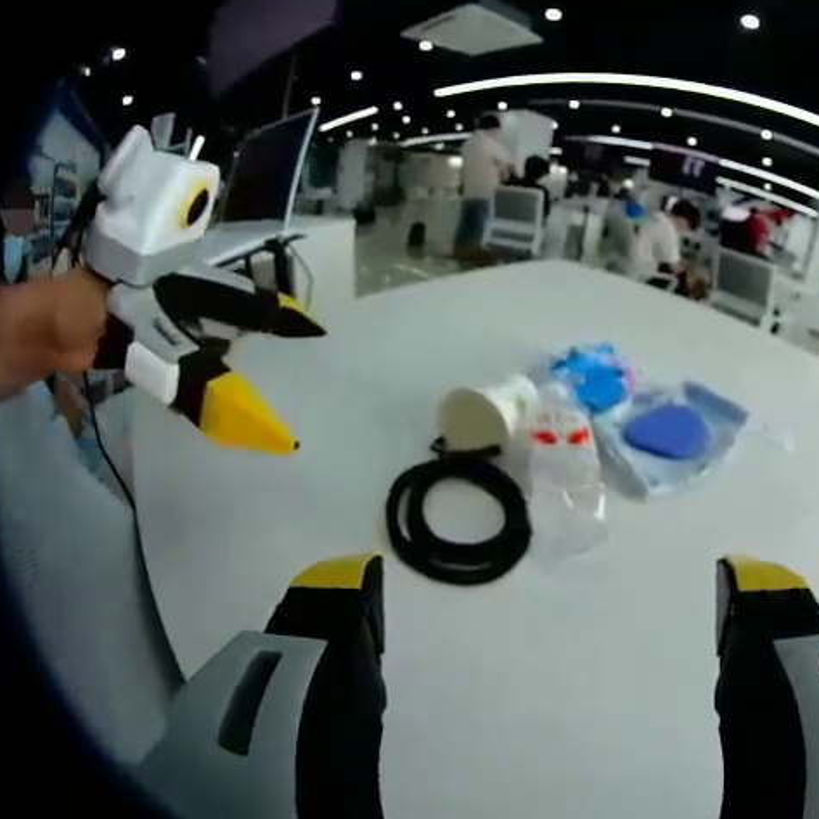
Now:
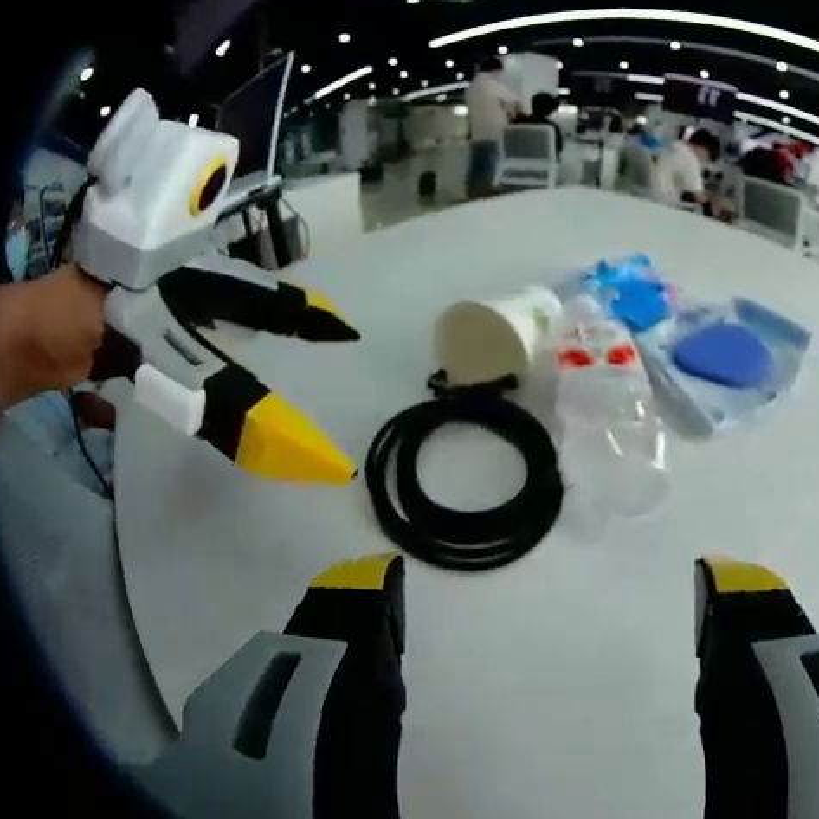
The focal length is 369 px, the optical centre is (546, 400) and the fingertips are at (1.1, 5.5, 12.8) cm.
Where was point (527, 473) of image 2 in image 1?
[504, 519]
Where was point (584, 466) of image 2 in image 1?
[546, 515]
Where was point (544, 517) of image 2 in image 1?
[515, 551]
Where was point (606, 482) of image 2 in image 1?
[562, 528]
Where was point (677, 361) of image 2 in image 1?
[627, 437]
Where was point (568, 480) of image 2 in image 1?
[534, 525]
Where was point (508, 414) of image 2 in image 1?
[492, 475]
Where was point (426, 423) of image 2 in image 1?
[430, 478]
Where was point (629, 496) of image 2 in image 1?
[577, 539]
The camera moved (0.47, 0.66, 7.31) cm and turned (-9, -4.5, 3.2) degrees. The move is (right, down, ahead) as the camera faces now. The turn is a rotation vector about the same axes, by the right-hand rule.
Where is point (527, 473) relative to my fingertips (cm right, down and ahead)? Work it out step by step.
In image 1: (504, 519)
Lens distortion: too large to triangulate
Depth ≈ 20.3 cm
Right of the camera = (x − centre x) × depth ÷ focal length = (527 − 546) × 20.3 ÷ 369 = -1.0 cm
Down from the camera = (y − centre y) × depth ÷ focal length = (473 − 400) × 20.3 ÷ 369 = 4.0 cm
From the fingertips = (right, down, depth) − fingertips = (-1.0, 4.0, 20.3) − (1.1, 5.5, 12.8) = (-2.1, -1.5, 7.5) cm
Between the fingers? no
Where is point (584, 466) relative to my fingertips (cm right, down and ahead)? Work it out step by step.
In image 1: (546, 515)
Lens distortion: too large to triangulate
Depth ≈ 17.4 cm
Right of the camera = (x − centre x) × depth ÷ focal length = (584 − 546) × 17.4 ÷ 369 = 1.8 cm
Down from the camera = (y − centre y) × depth ÷ focal length = (466 − 400) × 17.4 ÷ 369 = 3.1 cm
From the fingertips = (right, down, depth) − fingertips = (1.8, 3.1, 17.4) − (1.1, 5.5, 12.8) = (0.7, -2.4, 4.6) cm
Between the fingers? no
